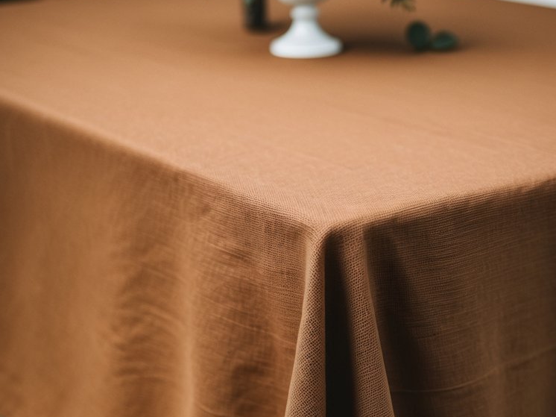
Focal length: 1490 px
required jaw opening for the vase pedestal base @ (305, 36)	0.10 m.
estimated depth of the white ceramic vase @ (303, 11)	2.33 m.
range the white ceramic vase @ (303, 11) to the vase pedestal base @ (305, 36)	0.04 m.
